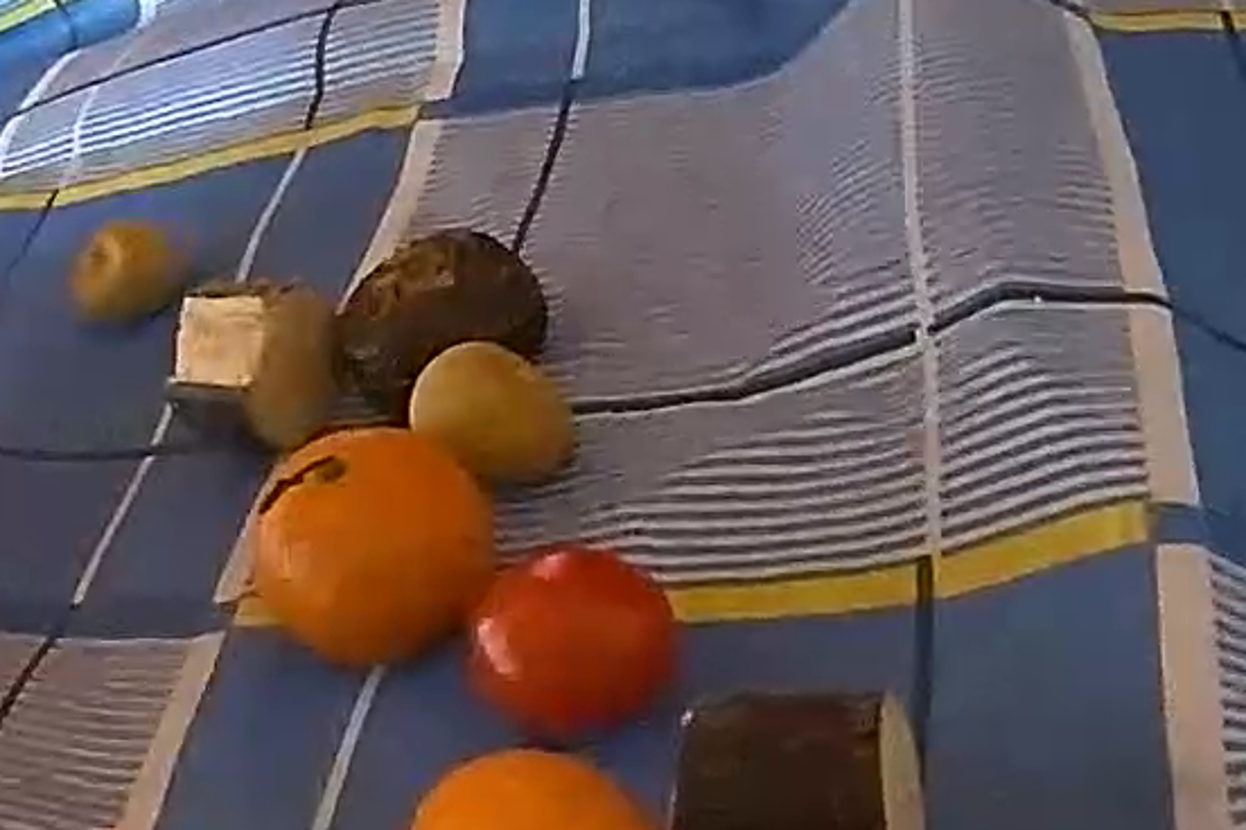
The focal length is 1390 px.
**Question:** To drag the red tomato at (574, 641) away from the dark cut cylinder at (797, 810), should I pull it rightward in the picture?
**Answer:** no

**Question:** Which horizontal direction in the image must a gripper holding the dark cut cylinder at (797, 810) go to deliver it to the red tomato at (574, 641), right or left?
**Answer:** left

